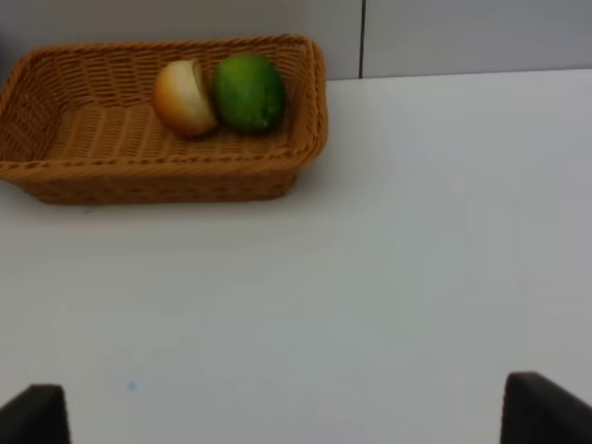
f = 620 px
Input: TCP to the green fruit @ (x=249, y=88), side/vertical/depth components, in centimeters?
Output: Left: 1.4cm; up: 0.1cm; forward: 43.6cm
